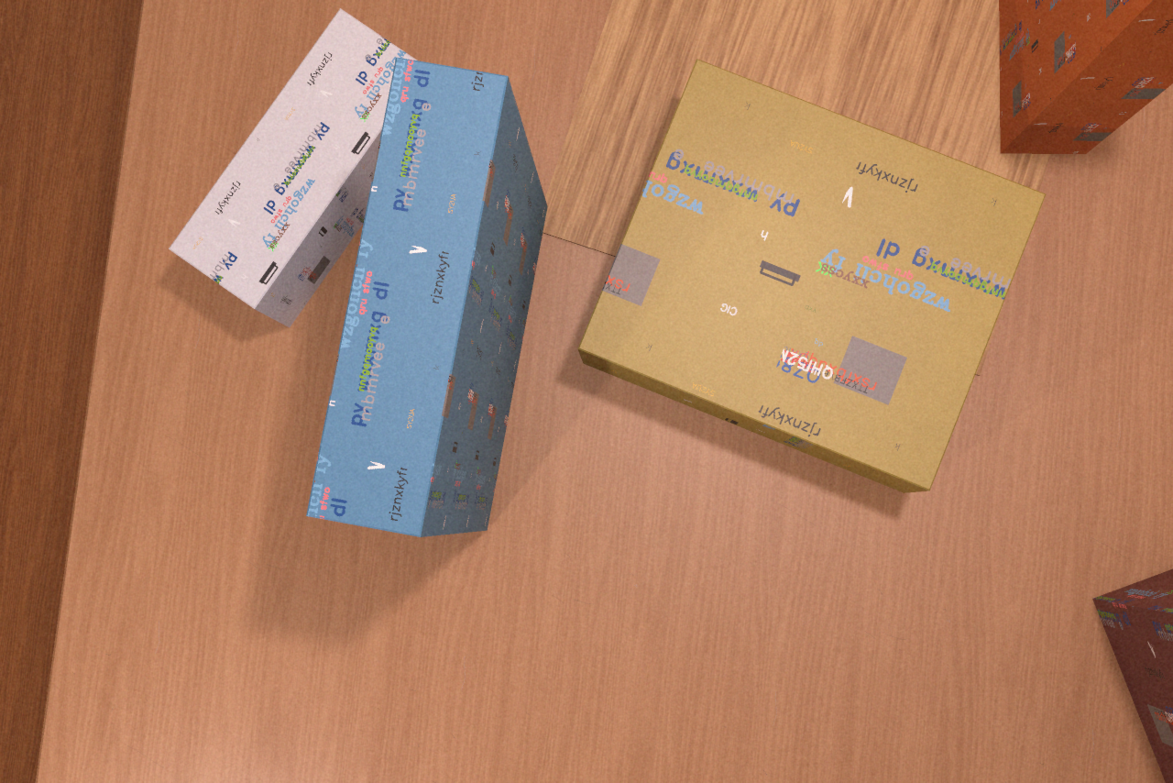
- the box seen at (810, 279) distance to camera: 86.1 centimetres.
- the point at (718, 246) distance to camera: 86.5 centimetres.
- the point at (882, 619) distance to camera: 93.1 centimetres.
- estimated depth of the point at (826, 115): 86.9 centimetres.
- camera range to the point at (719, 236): 86.5 centimetres.
